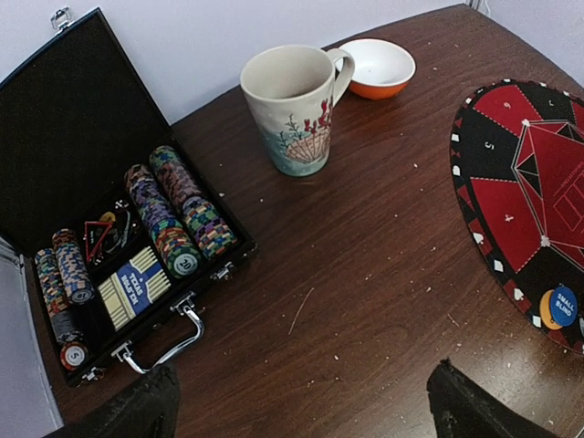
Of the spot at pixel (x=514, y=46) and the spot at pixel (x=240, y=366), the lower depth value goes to the spot at pixel (x=240, y=366).
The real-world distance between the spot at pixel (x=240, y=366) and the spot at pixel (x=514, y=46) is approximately 30.6 inches.
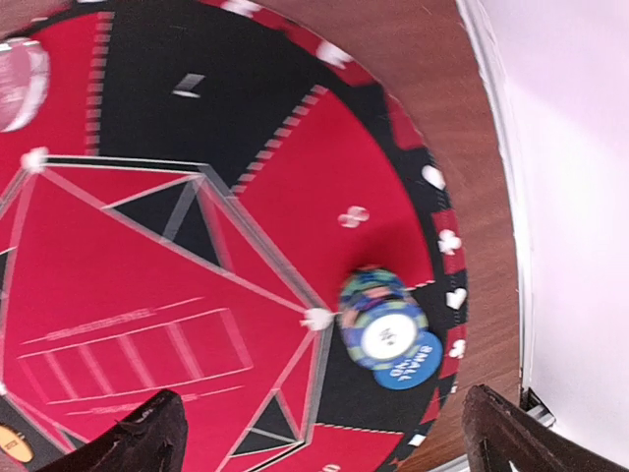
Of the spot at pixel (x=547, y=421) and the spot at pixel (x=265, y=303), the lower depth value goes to the spot at pixel (x=265, y=303).
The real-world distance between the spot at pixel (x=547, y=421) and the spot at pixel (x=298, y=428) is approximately 11.4 inches.
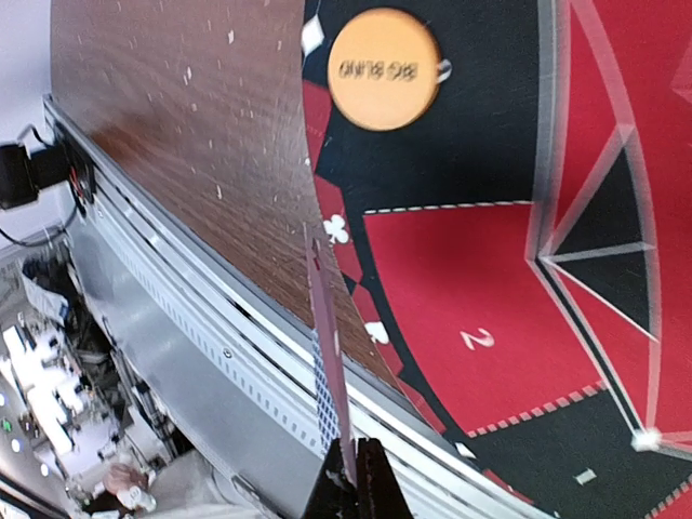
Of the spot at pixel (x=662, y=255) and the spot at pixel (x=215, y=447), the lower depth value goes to the spot at pixel (x=662, y=255).
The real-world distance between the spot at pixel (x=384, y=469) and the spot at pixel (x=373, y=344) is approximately 5.1 inches.
